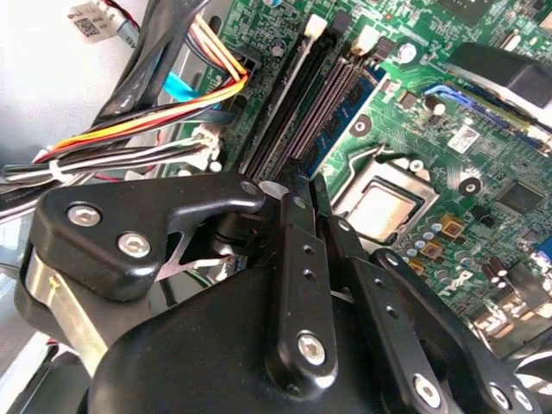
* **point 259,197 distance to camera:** 5 inches
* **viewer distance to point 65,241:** 3 inches
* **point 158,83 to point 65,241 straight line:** 3 inches
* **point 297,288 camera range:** 3 inches
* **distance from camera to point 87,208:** 3 inches
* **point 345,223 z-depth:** 5 inches
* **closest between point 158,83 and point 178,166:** point 158,83
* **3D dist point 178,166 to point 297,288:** 5 inches
